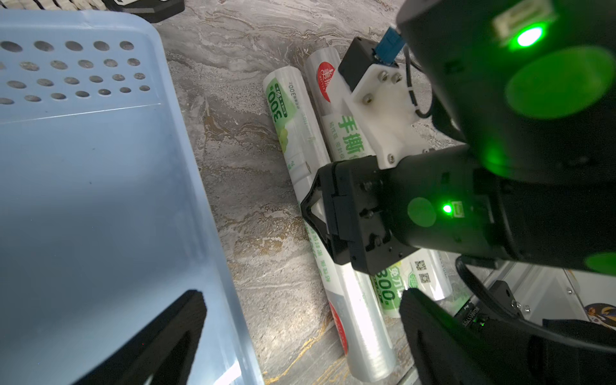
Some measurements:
Along the line the hand is pointing, how far ahead of the fingertips does the light-blue basket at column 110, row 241 lie (inches)?

The remaining forward travel before the fingers are even with the light-blue basket is 3.1 in.

Q: lateral offset of the light-blue basket from the end effector's fingertips. Give it in inches.

The horizontal offset in the image from the tool tip to the light-blue basket is 6.4 in to the left.

